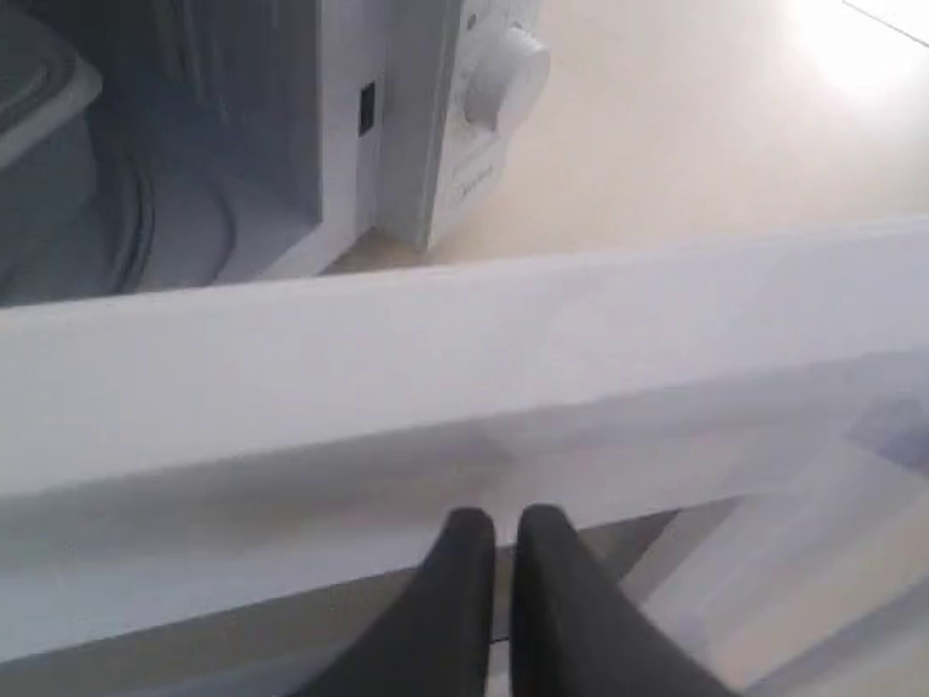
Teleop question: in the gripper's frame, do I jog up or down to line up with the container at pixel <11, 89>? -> Go up.
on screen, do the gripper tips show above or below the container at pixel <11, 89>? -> The gripper tips appear below the container at pixel <11, 89> in the picture.
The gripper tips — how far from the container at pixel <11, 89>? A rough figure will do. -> The gap is 0.26 m.
